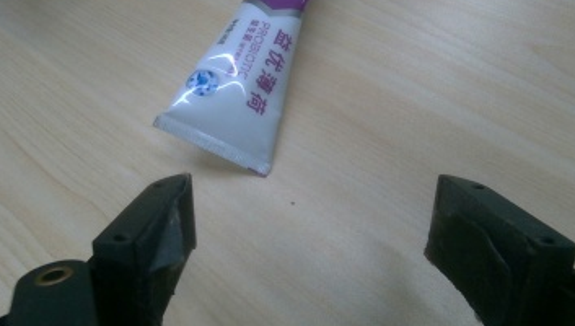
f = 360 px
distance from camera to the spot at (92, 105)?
Roughly 6 inches from the viewpoint.
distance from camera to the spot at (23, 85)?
Roughly 7 inches from the viewpoint.
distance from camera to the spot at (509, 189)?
Roughly 5 inches from the viewpoint.
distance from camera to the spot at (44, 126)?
Roughly 6 inches from the viewpoint.
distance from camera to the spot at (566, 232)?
Roughly 5 inches from the viewpoint.
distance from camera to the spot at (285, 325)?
Roughly 5 inches from the viewpoint.
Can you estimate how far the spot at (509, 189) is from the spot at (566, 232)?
1 inch
